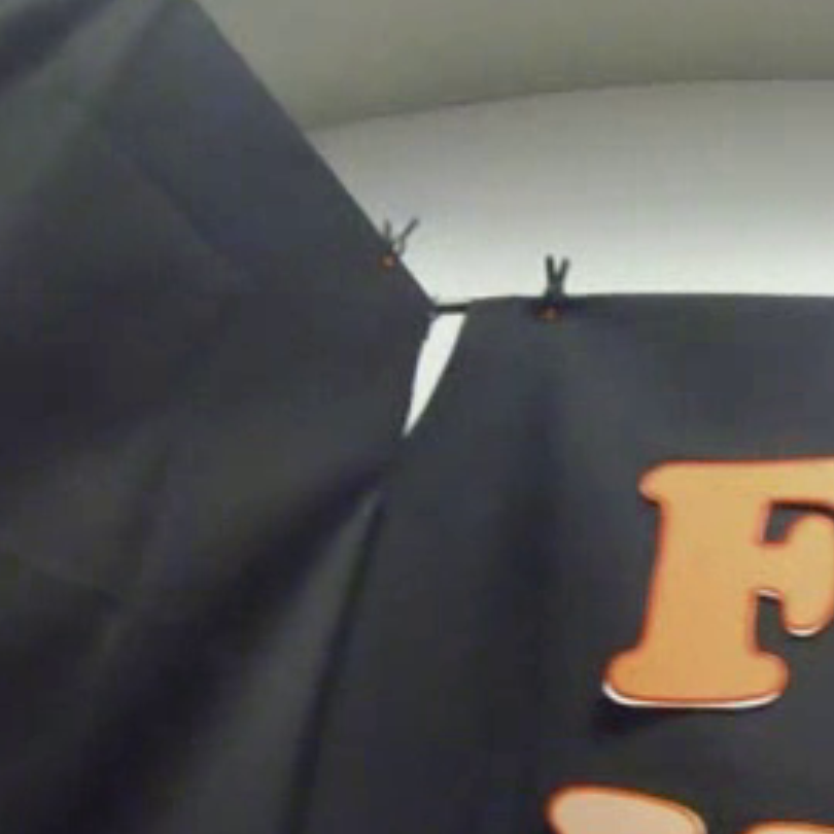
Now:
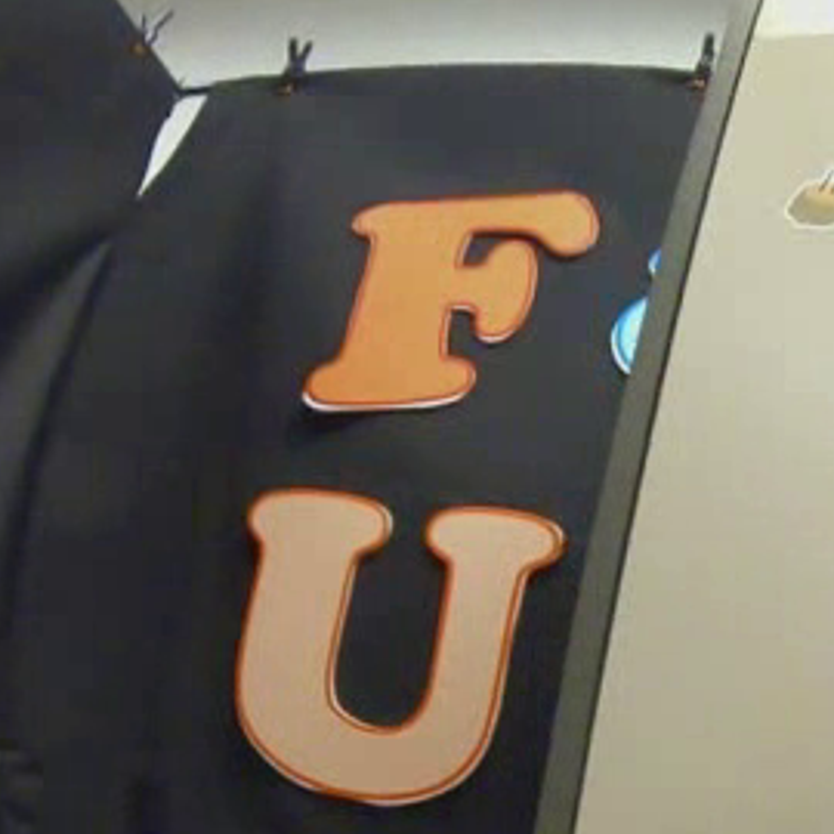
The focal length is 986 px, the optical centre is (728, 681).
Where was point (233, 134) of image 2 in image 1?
[497, 362]
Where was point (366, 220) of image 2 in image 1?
[655, 483]
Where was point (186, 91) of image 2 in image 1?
[441, 309]
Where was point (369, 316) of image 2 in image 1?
[669, 599]
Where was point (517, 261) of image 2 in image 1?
[821, 539]
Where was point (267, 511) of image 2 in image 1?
[568, 806]
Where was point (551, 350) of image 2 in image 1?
out of view
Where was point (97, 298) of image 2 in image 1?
[373, 548]
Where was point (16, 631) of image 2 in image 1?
out of view
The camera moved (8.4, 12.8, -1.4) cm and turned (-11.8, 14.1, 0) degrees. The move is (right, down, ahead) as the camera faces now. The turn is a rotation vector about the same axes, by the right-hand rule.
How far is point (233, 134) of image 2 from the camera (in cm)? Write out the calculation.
In image 1: (497, 362)
Lens distortion: too large to triangulate
Depth by eye ≈ 100.3 cm
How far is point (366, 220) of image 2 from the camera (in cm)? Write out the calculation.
In image 1: (655, 483)
Lens distortion: too large to triangulate
Depth by eye ≈ 97.5 cm
